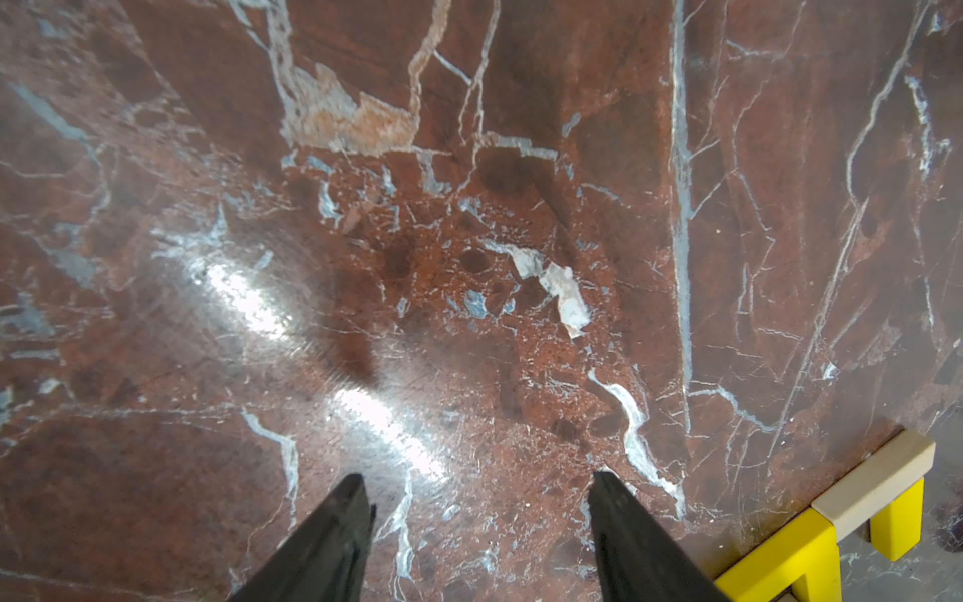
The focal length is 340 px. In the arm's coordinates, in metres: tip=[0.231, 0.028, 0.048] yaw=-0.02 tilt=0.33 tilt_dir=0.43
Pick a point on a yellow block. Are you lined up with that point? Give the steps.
Yellow block: at (797, 559)
Where the gripper would land: (449, 405)
Error right in the image ≈ 0.226 m
Error up in the image ≈ -0.149 m
Image right, in the arm's axes = (cos(yaw), sin(yaw)) = (cos(-0.02), sin(-0.02)) = (1.000, -0.020)
Image up, in the arm's axes = (-sin(yaw), cos(yaw)) = (0.020, 1.000)
Move = error right * image right + error up * image up = 0.226 * (1.000, -0.020) + (-0.149) * (0.020, 1.000) = (0.223, -0.154) m
Target = tip + move = (0.231, 0.028) + (0.223, -0.154) = (0.454, -0.126) m
Length of the move = sqrt(0.223^2 + (-0.154)^2) = 0.271 m
Lined up (within 0.02 m)? 0.271 >= 0.02, so no
